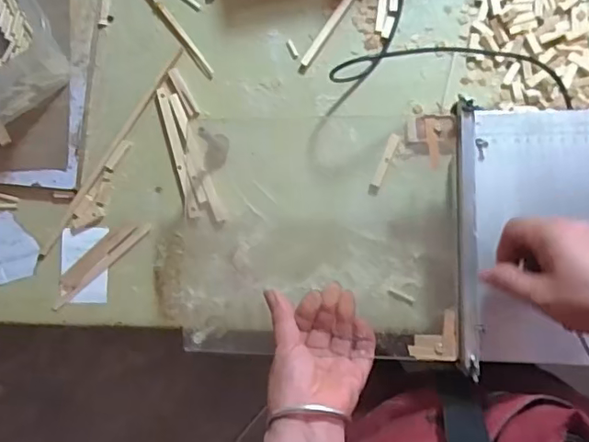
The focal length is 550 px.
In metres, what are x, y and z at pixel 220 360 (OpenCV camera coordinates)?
(-0.202, 0.375, 1.486)

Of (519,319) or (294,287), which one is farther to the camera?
(294,287)

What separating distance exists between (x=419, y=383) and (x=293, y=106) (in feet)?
1.159

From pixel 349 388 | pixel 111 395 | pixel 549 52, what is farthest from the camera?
pixel 111 395

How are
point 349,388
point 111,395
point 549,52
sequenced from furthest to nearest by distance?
point 111,395 → point 549,52 → point 349,388

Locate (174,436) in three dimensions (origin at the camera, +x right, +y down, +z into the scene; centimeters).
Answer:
(-32.4, 58.0, 147.7)

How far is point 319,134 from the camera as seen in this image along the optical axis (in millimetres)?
628

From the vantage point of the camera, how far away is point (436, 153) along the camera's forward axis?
21.22 inches

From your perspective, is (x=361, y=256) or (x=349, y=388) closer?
(x=349, y=388)

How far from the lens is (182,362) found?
1489 mm

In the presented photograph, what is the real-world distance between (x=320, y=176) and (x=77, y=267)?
0.314m

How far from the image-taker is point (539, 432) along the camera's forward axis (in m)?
0.412

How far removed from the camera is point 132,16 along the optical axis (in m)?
0.662

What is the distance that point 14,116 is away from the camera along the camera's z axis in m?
0.654

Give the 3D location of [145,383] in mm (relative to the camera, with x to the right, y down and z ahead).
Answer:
(-405, 441, 1486)

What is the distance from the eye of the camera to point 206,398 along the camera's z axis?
1489 mm

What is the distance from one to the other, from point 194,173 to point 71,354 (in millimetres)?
1057

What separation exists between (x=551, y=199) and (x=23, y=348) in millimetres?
1406

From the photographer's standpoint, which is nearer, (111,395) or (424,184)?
(424,184)

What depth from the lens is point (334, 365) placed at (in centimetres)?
52.7

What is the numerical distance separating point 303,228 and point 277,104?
0.148m

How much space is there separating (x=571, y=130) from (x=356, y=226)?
229 mm

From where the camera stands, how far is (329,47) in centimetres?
64.2
